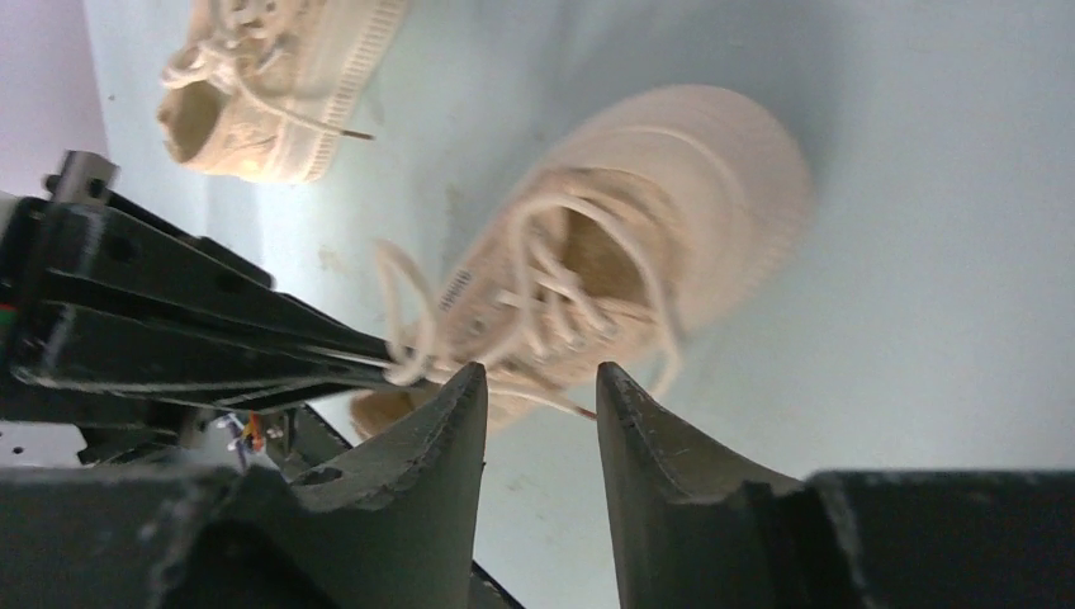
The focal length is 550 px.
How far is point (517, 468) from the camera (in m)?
0.356
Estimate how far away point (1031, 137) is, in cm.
16.6
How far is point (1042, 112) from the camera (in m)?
0.163
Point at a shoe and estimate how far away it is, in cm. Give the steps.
Location: (647, 225)
Endpoints: (405, 385), (798, 154)
Apparent size = sqrt((798 - 405)^2 + (385 - 154)^2) = 456 px
True size ≈ 17.0 cm
Depth = focal length * true size / apparent size = 550 * 17.0 / 456 = 20.5 cm
